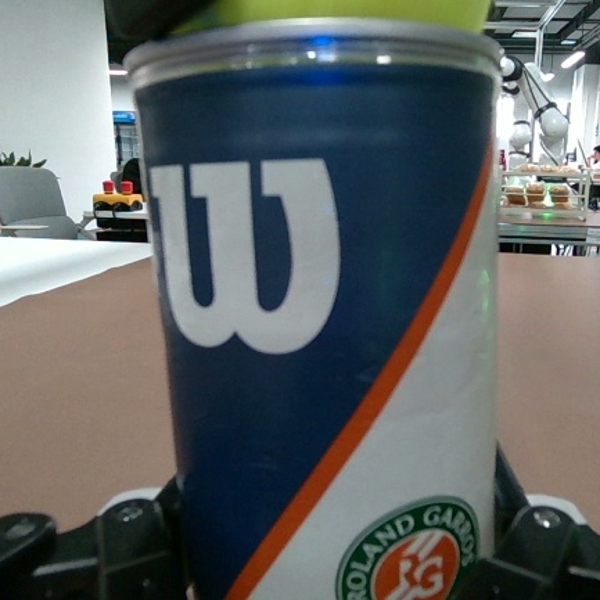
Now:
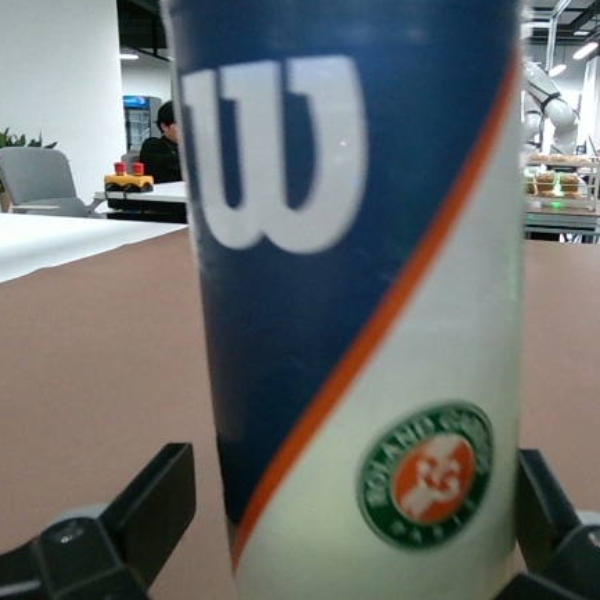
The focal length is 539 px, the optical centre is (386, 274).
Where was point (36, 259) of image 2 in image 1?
[20, 286]
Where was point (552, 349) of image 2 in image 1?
[542, 372]
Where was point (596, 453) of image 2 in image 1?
[588, 486]
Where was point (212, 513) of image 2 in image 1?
hidden
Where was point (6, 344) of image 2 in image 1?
out of view
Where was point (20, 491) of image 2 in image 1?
out of view
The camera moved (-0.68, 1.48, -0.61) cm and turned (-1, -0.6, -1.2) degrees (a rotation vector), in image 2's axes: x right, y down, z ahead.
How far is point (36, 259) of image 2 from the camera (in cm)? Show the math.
Same point in image 1: (20, 286)
Lens distortion: small
Corrected for the turn = (20, 286) rotated by (1, 0.6, 1.2) degrees = (28, 269)
Parallax in y = 269 − 259 = 10 px
Pixels from centre = 269 − 274 = -5 px
Depth = (focal length × move down − pixels from centre × move ahead) ÷ parallax = (539 × 1.48 − (-5) × (-0.61)) ÷ 10 = (797.72 − 3.05) ÷ 10 = 794.67 ÷ 10 = 79.5 cm
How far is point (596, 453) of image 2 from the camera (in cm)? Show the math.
Same point in image 1: (588, 486)
Lens distortion: small
Corrected for the turn = (588, 486) rotated by (1, 0.6, 1.2) degrees = (589, 480)
Parallax in y = 480 − 453 = 27 px
Pixels from centre = 480 − 274 = 206 px
Depth = (focal length × move down − pixels from centre × move ahead) ÷ parallax = (539 × 1.48 − 206 × (-0.61)) ÷ 27 = (797.72 − (-125.66)) ÷ 27 = 923.38 ÷ 27 = 34.2 cm
